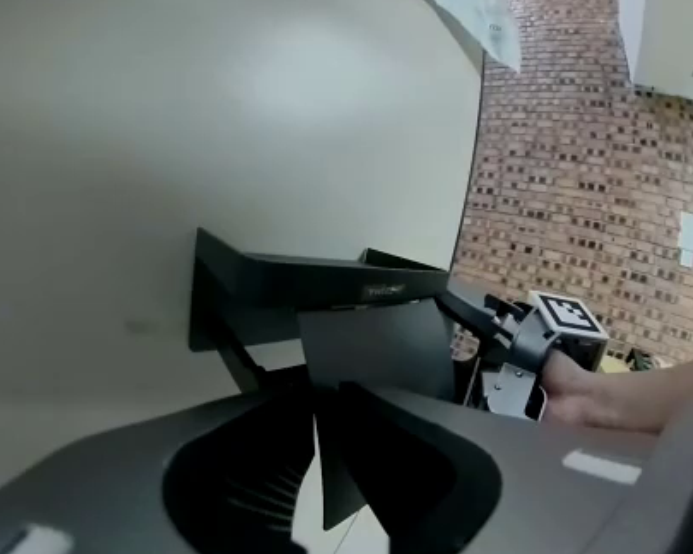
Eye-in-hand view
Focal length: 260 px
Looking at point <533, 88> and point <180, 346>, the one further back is point <533, 88>.
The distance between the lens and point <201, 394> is 7.5 in.
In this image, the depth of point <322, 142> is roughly 8.1 in.
